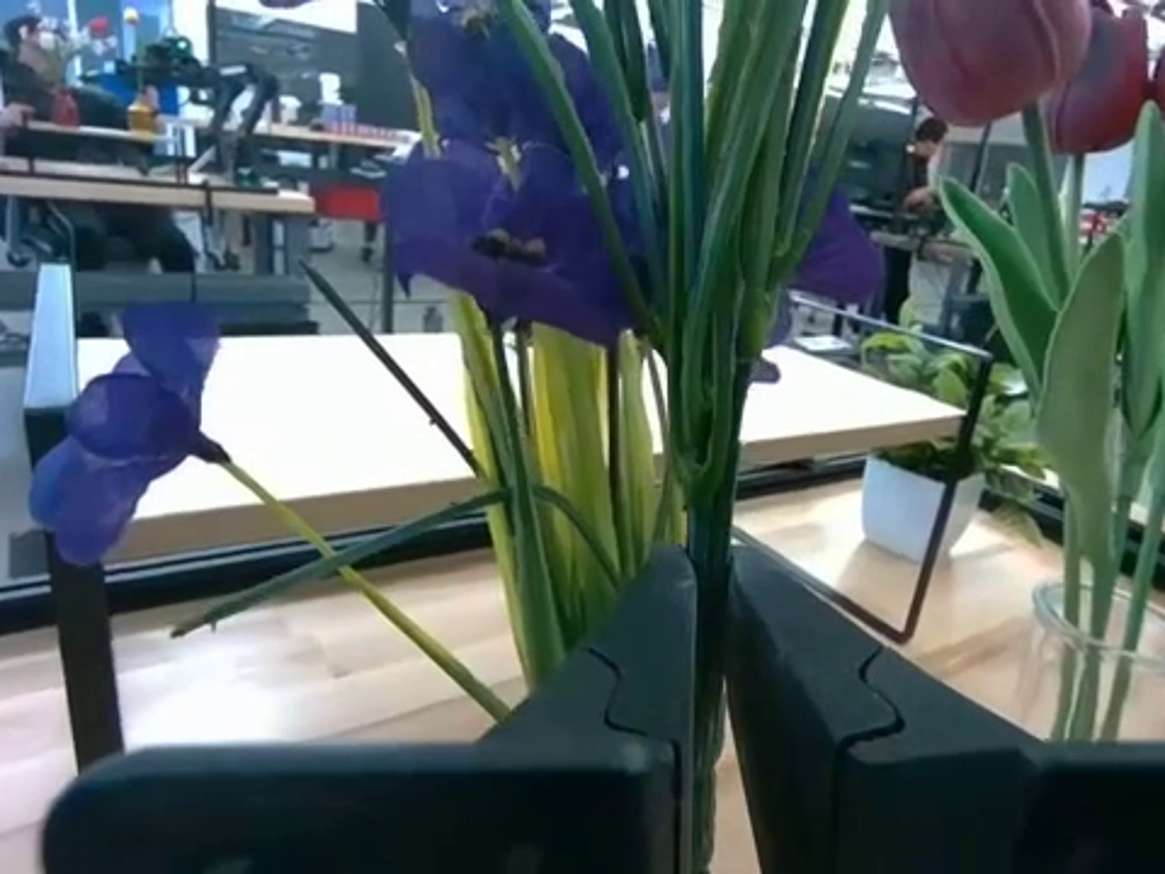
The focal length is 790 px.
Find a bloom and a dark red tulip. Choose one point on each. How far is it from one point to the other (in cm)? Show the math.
Bloom: at (986, 49), depth ~ 17.0 cm
Dark red tulip: at (1095, 105), depth ~ 24.4 cm
Difference in the image plane ~ 7.1 cm
Depth difference = 24.4 - 17.0 = 7.4 cm
Distance = sqrt(difference in the image plane**2 + depth difference**2) = sqrt(7.1**2 + 7.4**2) = 10.3 cm
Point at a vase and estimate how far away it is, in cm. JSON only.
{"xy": [1100, 688], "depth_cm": 23.4}
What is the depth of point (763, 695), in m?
0.08
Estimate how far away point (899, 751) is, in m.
0.06
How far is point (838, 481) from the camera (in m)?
0.72
